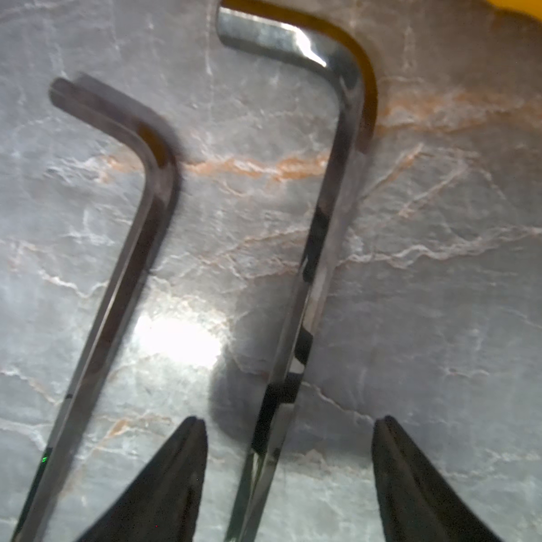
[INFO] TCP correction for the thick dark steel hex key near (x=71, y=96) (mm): left 65 and up 89
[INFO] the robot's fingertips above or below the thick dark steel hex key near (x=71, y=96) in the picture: below
